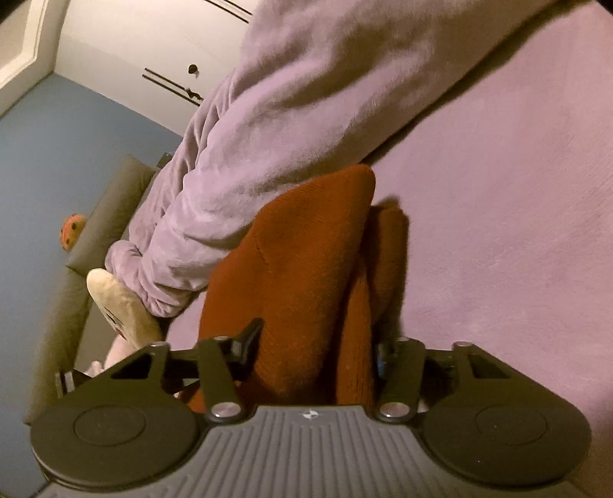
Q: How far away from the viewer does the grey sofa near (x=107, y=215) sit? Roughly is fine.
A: The camera is 131 cm from the grey sofa near (x=107, y=215).
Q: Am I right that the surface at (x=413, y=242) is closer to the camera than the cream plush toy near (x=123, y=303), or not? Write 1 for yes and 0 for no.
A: 1
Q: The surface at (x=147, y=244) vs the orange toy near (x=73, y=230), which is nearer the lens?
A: The surface at (x=147, y=244) is closer to the camera.
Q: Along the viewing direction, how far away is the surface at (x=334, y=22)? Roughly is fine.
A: The surface at (x=334, y=22) sits about 15 cm away.
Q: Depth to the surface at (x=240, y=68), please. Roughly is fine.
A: I'd estimate 26 cm.
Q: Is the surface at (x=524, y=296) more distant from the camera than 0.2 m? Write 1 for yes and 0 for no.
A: 0
